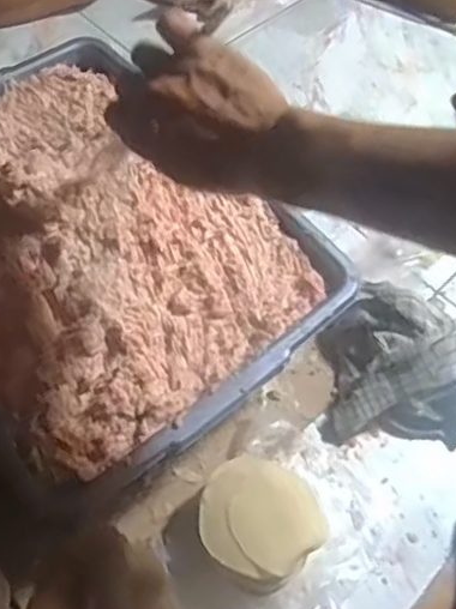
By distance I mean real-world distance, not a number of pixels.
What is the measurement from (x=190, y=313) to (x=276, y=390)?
0.142m

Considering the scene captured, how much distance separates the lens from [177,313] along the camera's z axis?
0.544 m

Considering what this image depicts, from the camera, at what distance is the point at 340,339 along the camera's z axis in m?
0.678

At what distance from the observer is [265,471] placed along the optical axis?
57.1 centimetres

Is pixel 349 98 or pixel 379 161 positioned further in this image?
pixel 349 98

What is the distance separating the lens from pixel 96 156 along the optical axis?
56.0cm

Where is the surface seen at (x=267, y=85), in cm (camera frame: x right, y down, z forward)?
(2.3, -12.8, 40.9)

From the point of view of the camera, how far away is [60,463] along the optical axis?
1.606 feet

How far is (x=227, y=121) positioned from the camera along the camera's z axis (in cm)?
39.7

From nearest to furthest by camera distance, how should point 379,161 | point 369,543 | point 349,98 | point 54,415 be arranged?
point 379,161 < point 54,415 < point 369,543 < point 349,98

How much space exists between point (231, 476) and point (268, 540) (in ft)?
0.167

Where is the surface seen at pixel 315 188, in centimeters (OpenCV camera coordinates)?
(4.8, -6.4, 39.6)

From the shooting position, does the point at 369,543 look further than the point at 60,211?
Yes

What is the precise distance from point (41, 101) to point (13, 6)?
268 millimetres

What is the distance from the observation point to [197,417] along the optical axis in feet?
1.664

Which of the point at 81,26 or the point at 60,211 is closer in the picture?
the point at 60,211

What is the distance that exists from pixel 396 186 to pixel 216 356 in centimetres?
22.1

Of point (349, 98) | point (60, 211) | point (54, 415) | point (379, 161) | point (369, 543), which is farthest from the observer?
point (349, 98)

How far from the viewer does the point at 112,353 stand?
1.710 feet

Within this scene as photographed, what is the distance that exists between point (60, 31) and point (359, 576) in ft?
2.310

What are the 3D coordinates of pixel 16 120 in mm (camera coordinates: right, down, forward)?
(-198, -171, 637)

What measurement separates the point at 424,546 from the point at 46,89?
51.4cm

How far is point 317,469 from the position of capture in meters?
0.631
